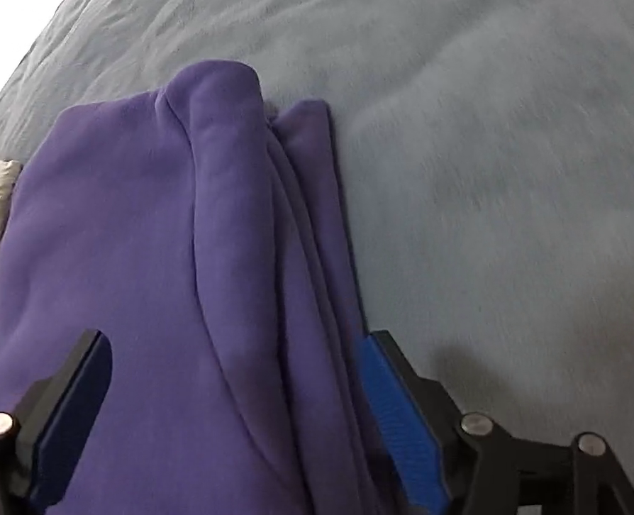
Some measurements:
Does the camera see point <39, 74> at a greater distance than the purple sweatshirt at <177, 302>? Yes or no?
yes
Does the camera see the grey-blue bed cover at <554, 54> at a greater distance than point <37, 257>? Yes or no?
no
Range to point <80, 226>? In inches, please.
7.8 inches
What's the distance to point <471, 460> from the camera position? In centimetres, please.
7.4 centimetres
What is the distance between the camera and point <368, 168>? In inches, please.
8.1 inches
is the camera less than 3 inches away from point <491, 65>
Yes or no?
no
